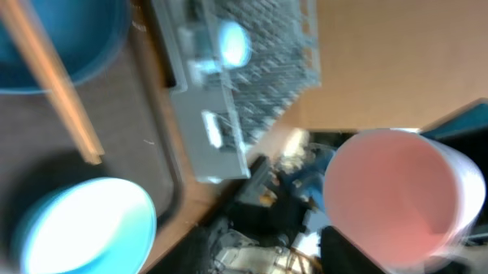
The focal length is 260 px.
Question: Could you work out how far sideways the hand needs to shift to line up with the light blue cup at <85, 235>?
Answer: About 187 millimetres left.

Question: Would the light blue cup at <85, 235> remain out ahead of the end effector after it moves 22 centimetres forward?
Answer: No.

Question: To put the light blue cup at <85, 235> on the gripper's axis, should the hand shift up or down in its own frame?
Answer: The gripper should go down.

